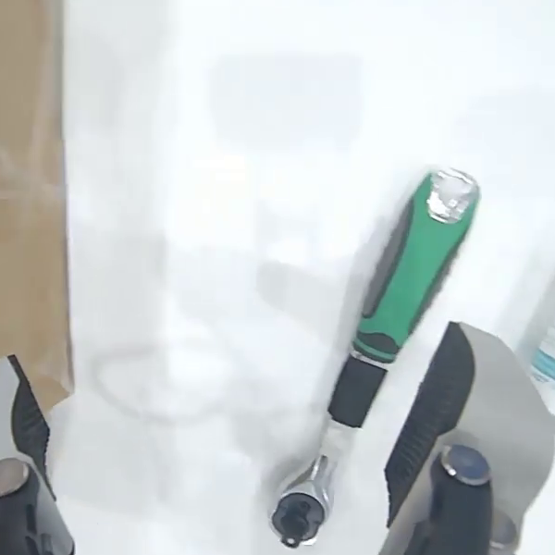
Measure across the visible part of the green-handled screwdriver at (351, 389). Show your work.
Actual size ≈ 20.2 cm
Endpoints: (280, 536), (459, 171)
Size in pixels = sqrt((459 - 280)^2 + (536 - 171)^2) = 407 px
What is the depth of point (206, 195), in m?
0.224
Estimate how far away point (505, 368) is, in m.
0.087
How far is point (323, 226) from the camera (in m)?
0.215
